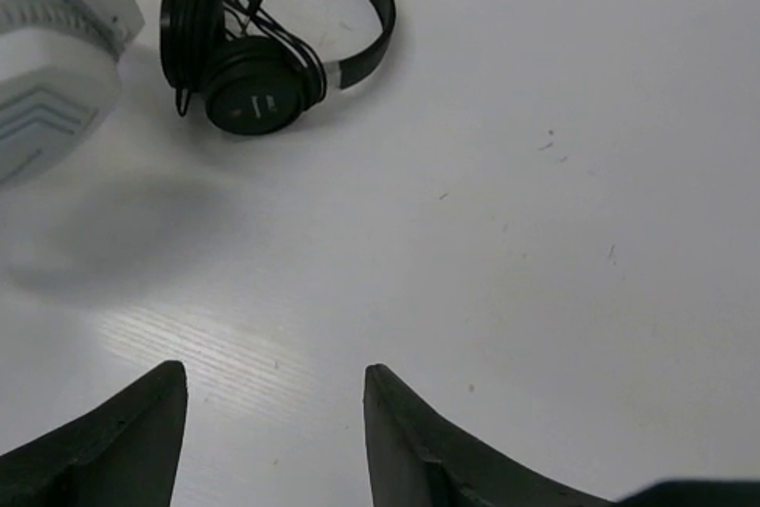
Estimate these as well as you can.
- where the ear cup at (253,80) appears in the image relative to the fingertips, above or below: above
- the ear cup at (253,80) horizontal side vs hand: left
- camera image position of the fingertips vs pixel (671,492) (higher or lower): higher
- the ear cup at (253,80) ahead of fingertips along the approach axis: 27.4 cm
